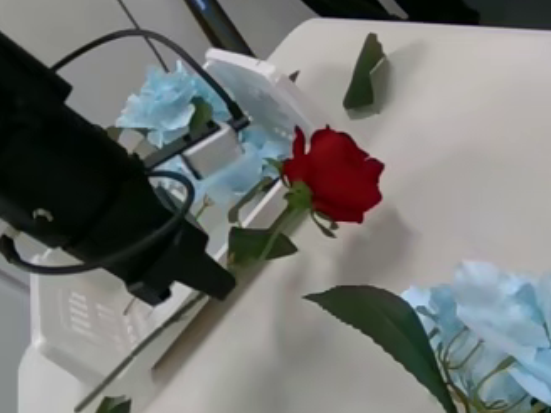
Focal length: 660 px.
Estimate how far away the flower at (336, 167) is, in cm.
51.9
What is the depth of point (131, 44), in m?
2.142
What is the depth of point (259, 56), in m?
2.354
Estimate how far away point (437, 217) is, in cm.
53.6
